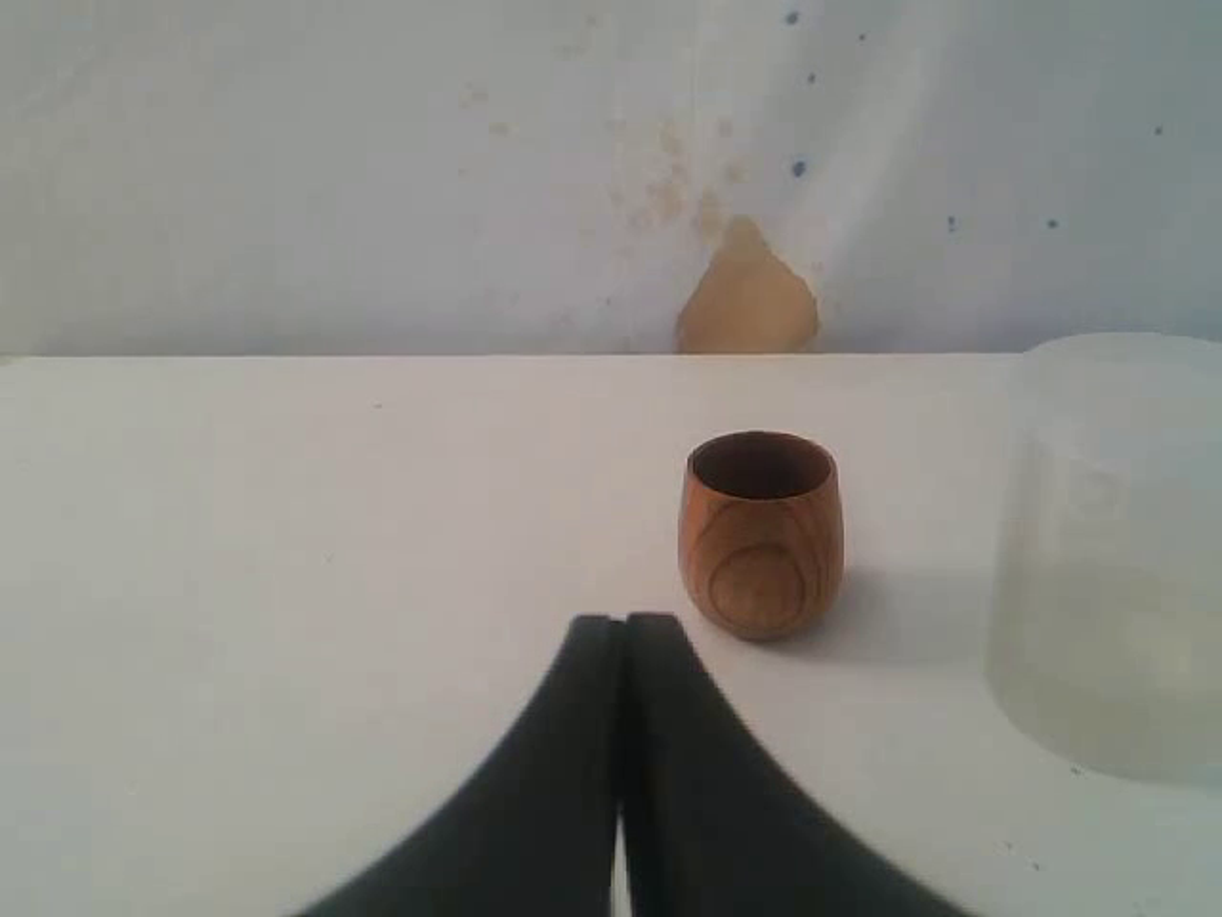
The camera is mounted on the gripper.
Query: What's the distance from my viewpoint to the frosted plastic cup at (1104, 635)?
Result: 33.9 cm
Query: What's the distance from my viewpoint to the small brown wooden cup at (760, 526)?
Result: 39.6 cm
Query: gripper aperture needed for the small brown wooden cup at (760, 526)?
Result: 7.2 cm
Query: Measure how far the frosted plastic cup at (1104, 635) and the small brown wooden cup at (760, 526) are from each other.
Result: 13.0 cm
